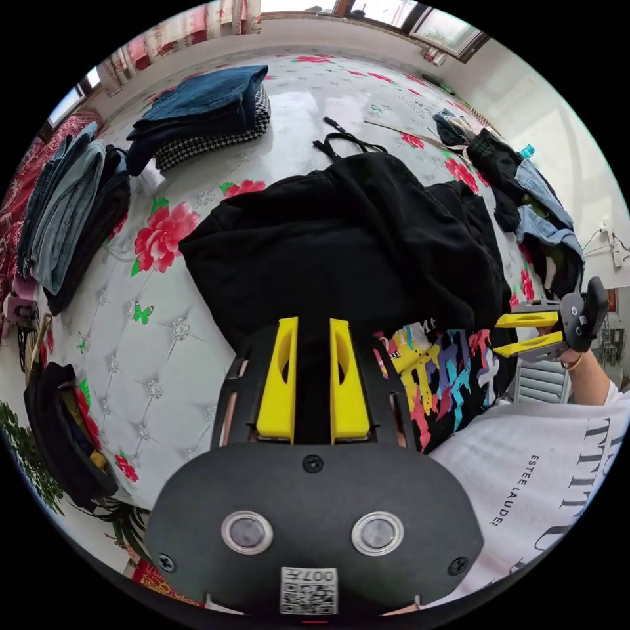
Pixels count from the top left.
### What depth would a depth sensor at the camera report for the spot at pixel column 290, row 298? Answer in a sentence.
The spot at pixel column 290, row 298 sits 0.319 meters from the camera.

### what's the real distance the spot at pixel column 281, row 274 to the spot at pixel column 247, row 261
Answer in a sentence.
The 3D distance between the spot at pixel column 281, row 274 and the spot at pixel column 247, row 261 comes to 0.070 meters.

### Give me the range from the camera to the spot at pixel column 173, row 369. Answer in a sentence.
The camera is separated from the spot at pixel column 173, row 369 by 0.320 meters.

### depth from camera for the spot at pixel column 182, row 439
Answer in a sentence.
Along the camera's viewing axis, the spot at pixel column 182, row 439 is 0.314 meters out.

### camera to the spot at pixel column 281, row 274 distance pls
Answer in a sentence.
Measured from the camera, the spot at pixel column 281, row 274 is 0.320 meters away.

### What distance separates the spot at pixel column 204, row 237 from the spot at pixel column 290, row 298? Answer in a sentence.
From the spot at pixel column 204, row 237 to the spot at pixel column 290, row 298 it is 0.202 meters.

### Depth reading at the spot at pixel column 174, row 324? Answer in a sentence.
The spot at pixel column 174, row 324 is at a depth of 0.324 meters.

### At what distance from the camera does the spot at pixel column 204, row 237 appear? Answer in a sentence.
The depth at the spot at pixel column 204, row 237 is 0.284 meters.

